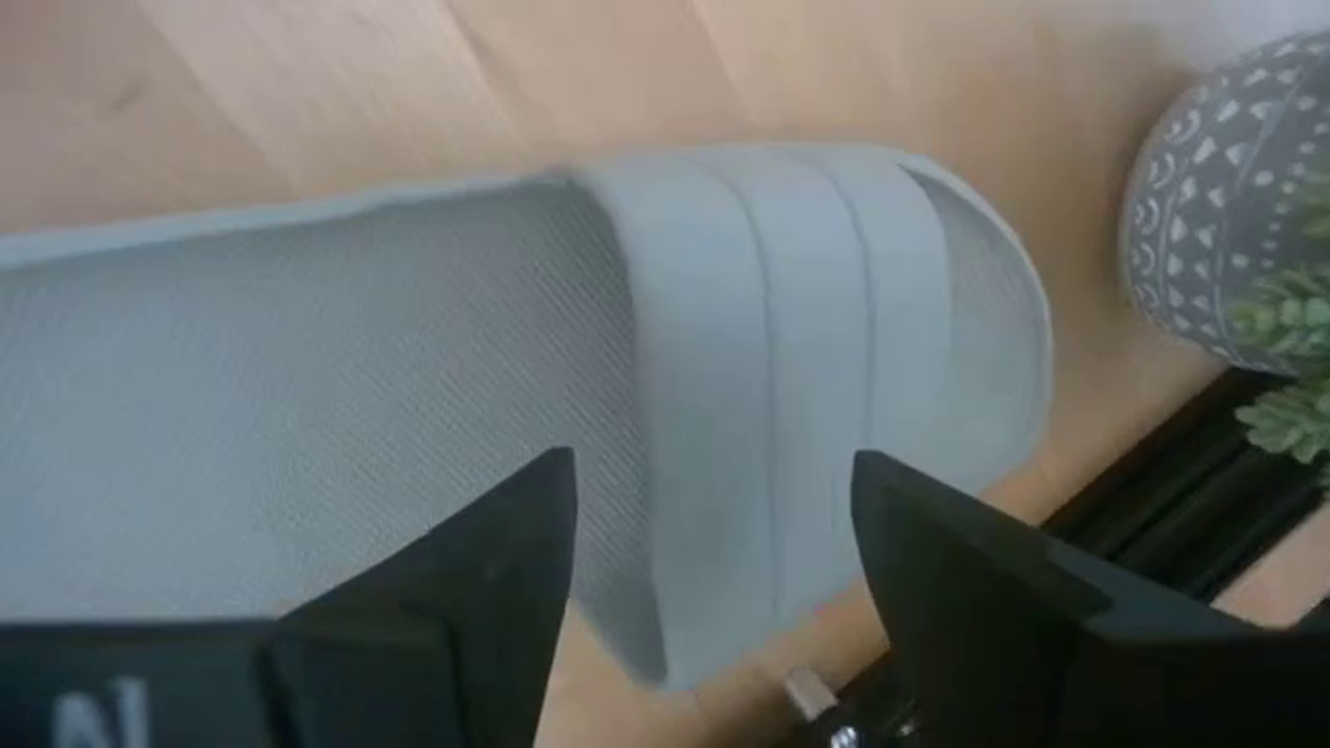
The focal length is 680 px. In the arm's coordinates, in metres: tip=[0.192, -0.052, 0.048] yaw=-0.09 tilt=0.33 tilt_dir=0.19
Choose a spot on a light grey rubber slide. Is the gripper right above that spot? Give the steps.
Light grey rubber slide: at (728, 312)
Where the gripper would land: (701, 461)
Gap right in the image ≈ 0.004 m
Gap up in the image ≈ 0.026 m
Image right, in the arm's axes = (cos(yaw), sin(yaw)) = (cos(-0.09), sin(-0.09)) = (0.996, -0.090)
Image up, in the arm's axes = (-sin(yaw), cos(yaw)) = (0.090, 0.996)
Move = gap right * image right + gap up * image up = 0.004 * (0.996, -0.090) + 0.026 * (0.090, 0.996) = (0.006, 0.026) m
Goal = tip + move = (0.192, -0.052) + (0.006, 0.026) = (0.198, -0.026) m
Distance to move = sqrt(0.006^2 + 0.026^2) = 0.027 m
Lined up (within 0.02 m)? 0.027 >= 0.02, so no
